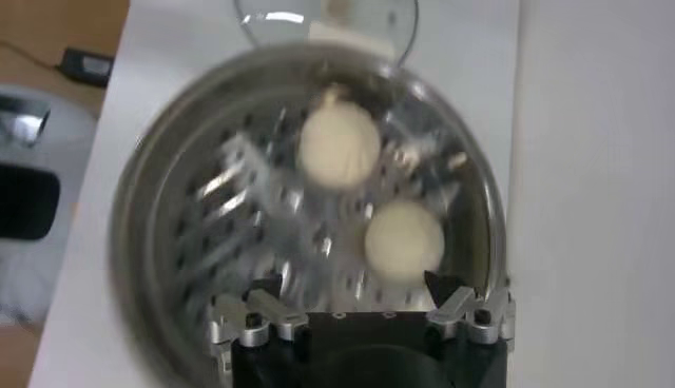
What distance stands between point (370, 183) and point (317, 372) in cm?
23.0

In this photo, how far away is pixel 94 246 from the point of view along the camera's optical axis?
0.407m

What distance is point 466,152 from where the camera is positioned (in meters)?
0.301

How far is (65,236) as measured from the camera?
2.759 ft

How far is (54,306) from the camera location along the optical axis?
390 mm

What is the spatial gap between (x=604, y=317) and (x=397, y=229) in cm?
35.0

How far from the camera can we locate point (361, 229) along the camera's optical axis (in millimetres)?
333

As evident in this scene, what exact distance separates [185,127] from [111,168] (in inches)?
8.77

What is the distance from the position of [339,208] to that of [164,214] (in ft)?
0.496

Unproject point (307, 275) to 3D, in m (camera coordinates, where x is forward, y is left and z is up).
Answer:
(0.316, 0.030, -0.068)

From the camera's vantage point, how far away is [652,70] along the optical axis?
19.00 inches

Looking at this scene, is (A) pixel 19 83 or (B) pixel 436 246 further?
(A) pixel 19 83

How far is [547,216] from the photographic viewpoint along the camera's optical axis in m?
0.494

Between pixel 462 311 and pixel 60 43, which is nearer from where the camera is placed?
pixel 462 311

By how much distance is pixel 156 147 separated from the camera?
0.796ft

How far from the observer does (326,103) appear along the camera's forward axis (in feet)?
1.103

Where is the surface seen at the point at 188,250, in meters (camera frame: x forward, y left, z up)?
(0.290, 0.127, -0.042)

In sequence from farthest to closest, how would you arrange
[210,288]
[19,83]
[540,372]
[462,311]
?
1. [19,83]
2. [540,372]
3. [210,288]
4. [462,311]

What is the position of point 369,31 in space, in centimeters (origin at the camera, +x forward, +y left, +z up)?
(51.9, -4.4, 25.4)

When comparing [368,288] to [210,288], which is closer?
[210,288]

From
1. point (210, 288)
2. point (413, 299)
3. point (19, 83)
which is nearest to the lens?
point (210, 288)

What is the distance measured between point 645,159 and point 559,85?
15.4 cm

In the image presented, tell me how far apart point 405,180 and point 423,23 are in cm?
33.3
